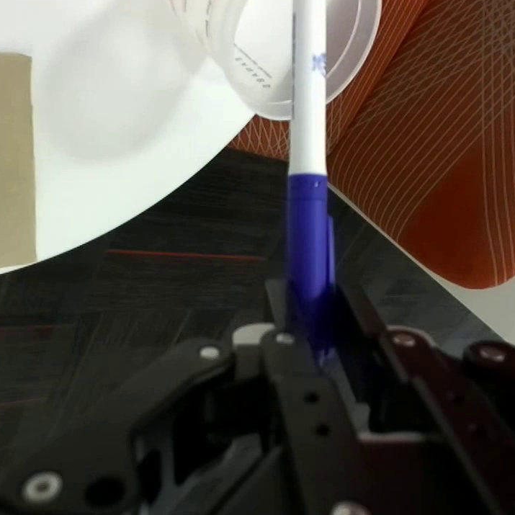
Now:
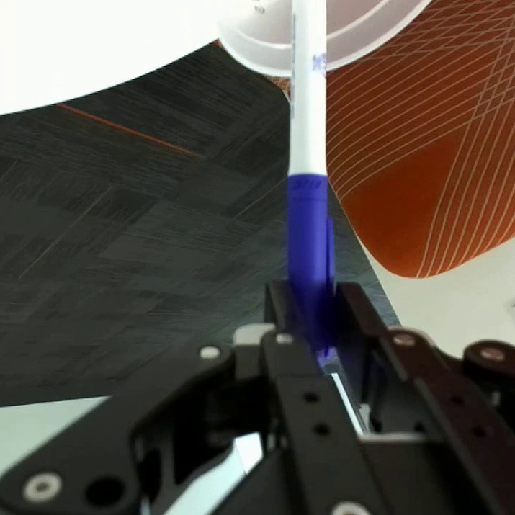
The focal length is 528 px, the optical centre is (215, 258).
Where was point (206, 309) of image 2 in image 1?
hidden
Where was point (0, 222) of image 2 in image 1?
[101, 374]
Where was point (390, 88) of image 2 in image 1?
[402, 132]
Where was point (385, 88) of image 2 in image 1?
[397, 134]
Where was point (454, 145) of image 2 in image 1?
[477, 156]
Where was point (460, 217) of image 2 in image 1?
[511, 214]
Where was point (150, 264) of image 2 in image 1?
hidden
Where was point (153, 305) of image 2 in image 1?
hidden
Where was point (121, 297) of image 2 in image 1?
hidden
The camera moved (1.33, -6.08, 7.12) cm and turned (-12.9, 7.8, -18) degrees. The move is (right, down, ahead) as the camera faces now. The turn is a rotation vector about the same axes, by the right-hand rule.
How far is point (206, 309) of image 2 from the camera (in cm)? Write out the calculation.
In image 1: hidden, so can't triangulate
Depth ~ 267.0 cm
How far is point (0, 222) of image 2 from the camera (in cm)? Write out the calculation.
In image 1: (101, 374)
Lens distortion: small
With the camera's turn undone = (101, 374) rotated by (12.9, -7.8, 18) degrees = (14, 204)
Shift in y = 204 - 222 = -18 px
Pixels from centre = 204 - 258 = -54 px
Depth = (focal length * move down - pixels from centre * move ahead) / shift = (528 * (-6.08) - (-54) * 7.12) / (-18) = (-3210.24 - (-384.48)) / (-18) = -2825.76 / (-18) = 157.0 cm
